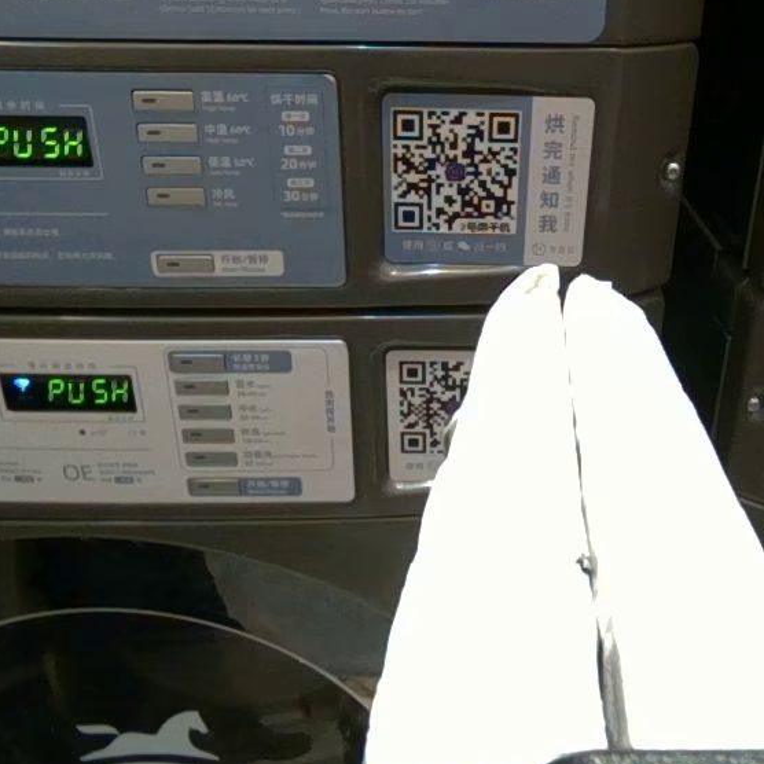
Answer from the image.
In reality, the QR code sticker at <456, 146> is 62 mm wide.
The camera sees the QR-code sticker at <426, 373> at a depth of 491 mm.
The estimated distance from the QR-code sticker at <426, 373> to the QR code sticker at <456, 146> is 124 mm.
